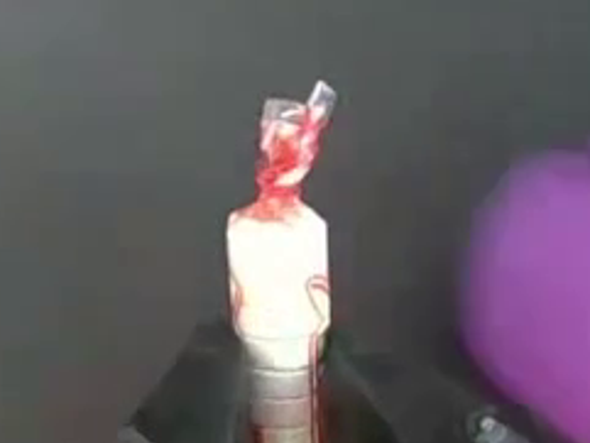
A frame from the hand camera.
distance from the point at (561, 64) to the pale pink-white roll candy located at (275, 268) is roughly 244 mm
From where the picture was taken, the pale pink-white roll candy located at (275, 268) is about 100 mm away.
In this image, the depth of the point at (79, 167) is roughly 244 mm.
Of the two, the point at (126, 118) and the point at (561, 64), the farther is the point at (561, 64).
